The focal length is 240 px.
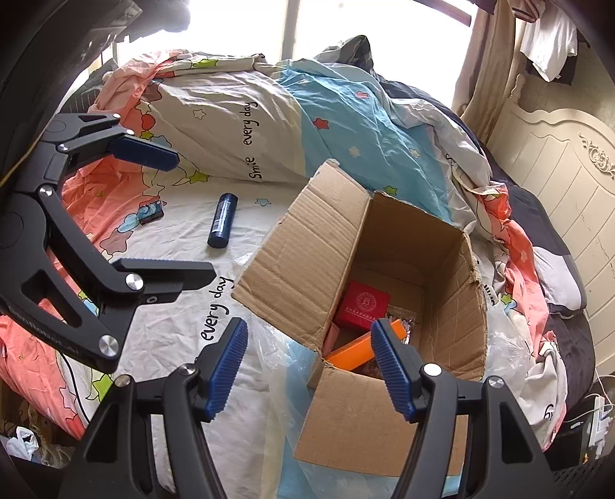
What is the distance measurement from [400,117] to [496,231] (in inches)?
15.25

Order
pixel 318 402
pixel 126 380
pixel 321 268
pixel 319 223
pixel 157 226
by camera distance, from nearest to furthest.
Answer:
pixel 126 380 < pixel 318 402 < pixel 321 268 < pixel 319 223 < pixel 157 226

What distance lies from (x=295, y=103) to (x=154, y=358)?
56.6 cm

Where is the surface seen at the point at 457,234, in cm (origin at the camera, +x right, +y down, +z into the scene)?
(22.8, -4.3, 30.5)

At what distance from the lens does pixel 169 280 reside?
8.9 centimetres

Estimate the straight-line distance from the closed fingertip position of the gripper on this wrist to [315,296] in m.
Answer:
0.069

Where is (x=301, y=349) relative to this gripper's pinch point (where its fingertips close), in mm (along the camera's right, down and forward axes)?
(-11, 90, 200)

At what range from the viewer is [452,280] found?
0.312 meters

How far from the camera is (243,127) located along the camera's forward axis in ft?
1.492

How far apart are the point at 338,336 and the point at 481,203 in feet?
1.641

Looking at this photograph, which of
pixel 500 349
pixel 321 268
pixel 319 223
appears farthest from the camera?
pixel 500 349

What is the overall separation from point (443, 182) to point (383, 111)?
23.3 cm

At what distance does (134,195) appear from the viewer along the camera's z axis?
49.0cm

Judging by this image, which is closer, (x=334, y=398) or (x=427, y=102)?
(x=334, y=398)

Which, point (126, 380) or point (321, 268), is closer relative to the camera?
point (126, 380)

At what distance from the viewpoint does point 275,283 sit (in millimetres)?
182

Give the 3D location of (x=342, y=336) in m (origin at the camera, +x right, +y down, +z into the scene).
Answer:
(0.052, 0.111, 0.341)

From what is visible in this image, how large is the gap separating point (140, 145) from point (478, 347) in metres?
0.353

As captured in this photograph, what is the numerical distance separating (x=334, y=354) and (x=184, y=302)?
0.258 metres

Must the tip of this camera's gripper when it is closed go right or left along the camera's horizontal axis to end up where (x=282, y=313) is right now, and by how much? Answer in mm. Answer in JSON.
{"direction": "left", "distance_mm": 21}

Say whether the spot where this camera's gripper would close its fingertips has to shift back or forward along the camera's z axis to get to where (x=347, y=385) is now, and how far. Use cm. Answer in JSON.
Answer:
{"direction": "forward", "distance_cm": 3.2}

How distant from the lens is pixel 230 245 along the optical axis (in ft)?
1.397

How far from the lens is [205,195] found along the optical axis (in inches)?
19.94

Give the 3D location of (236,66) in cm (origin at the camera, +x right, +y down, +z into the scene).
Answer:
(-20.1, -55.3, 46.9)

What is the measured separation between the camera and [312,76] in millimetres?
435

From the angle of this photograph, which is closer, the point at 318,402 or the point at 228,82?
the point at 318,402

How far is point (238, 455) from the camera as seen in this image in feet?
0.728
